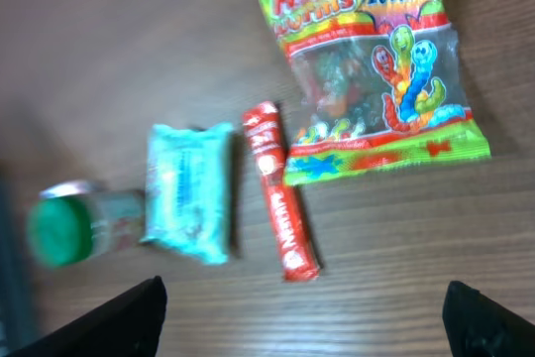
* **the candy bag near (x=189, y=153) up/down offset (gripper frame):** 0.025 meters down
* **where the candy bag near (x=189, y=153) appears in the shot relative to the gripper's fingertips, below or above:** above
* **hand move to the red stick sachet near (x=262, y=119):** 0.037 meters to the left, 0.002 meters up, 0.197 meters forward
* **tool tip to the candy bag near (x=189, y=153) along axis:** 0.189 meters
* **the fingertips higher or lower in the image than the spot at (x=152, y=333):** higher
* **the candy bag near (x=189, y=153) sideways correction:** 0.101 meters to the left
